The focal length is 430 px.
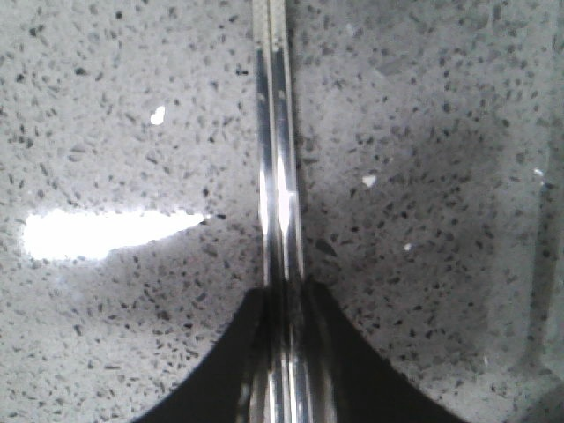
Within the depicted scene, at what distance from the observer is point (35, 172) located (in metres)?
0.116

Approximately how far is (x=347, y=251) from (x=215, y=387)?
60mm

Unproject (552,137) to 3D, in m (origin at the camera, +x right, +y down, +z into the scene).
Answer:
(0.072, -0.017, 0.115)

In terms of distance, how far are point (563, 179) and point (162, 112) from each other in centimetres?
10.8

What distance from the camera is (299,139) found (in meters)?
0.114

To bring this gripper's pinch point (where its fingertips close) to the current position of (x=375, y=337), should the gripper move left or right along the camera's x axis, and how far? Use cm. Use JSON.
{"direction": "right", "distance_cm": 2.5}

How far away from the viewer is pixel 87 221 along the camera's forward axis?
0.388 ft

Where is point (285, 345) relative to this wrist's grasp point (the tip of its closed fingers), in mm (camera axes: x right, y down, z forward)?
(-1, 9, 7)

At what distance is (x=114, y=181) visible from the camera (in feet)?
0.382

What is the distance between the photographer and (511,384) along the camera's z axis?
129 mm

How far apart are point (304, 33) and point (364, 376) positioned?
0.080 meters

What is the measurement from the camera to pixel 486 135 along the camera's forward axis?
11.5cm

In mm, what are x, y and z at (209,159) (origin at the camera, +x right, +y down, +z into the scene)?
(-19, -11, 116)

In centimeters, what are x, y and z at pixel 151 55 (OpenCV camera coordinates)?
(-3.2, -3.7, 11.0)

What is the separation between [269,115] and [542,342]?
0.102 meters

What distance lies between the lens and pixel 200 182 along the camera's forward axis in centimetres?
11.7

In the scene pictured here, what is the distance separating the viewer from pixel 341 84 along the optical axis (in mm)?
112

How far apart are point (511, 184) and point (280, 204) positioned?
2.46 inches

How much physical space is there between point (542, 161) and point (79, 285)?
130 millimetres

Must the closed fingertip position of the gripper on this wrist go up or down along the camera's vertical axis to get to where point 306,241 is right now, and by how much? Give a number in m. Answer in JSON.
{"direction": "up", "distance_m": 0.021}

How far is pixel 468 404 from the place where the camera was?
0.428ft

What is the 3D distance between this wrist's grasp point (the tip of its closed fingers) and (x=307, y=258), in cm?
1.7
